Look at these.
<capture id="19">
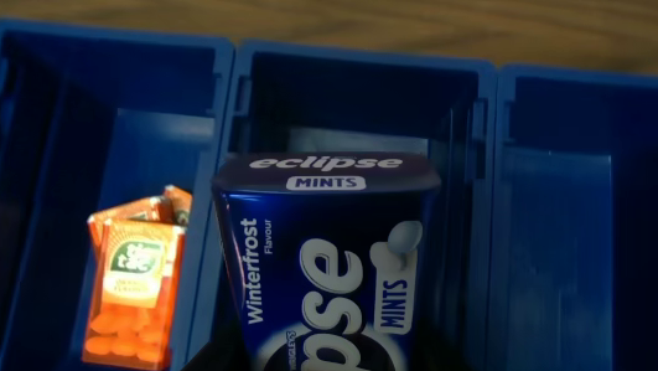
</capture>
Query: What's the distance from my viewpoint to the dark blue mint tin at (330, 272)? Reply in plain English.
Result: It's roughly 63 millimeters from the lens.
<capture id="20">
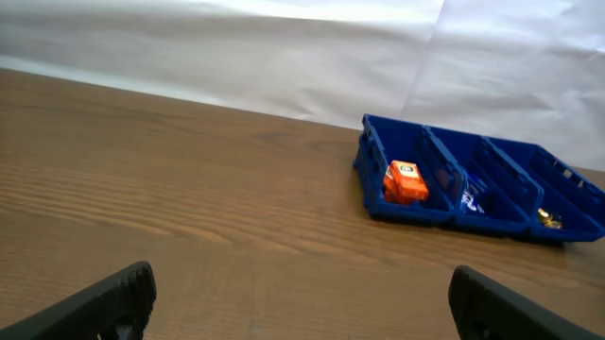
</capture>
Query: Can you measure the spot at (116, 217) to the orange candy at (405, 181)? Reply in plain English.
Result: Around 335 millimeters.
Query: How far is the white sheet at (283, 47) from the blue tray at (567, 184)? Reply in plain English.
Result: I get 474 millimeters.
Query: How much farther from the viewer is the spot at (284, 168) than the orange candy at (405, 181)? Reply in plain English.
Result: Roughly 64 millimeters farther from the camera.
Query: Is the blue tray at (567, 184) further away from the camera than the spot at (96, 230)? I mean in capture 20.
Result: Yes
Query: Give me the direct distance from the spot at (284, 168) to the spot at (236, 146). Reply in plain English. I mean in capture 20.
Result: The distance is about 87 millimeters.
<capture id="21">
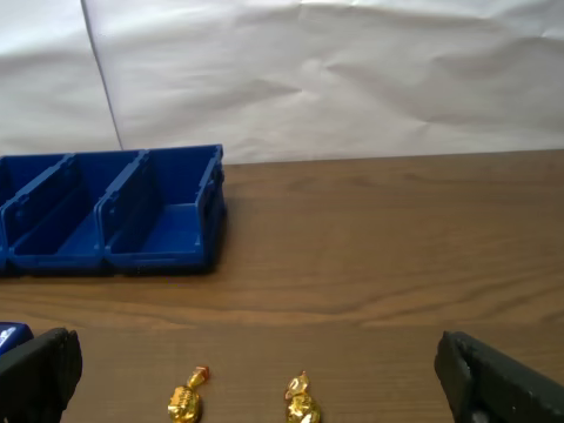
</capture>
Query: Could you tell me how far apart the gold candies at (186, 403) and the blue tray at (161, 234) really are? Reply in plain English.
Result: Roughly 230 millimeters in a straight line.
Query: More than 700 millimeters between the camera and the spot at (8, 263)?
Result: No
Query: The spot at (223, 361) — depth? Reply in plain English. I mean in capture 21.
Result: Approximately 294 millimeters.
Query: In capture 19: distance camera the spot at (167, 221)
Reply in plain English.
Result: Close to 193 millimeters.
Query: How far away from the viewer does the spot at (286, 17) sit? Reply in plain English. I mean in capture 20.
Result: Roughly 506 millimeters from the viewpoint.
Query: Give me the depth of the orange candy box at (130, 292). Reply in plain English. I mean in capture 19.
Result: Maybe 172 millimeters.
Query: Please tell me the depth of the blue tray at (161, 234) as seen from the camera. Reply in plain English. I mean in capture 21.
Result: Close to 443 millimeters.
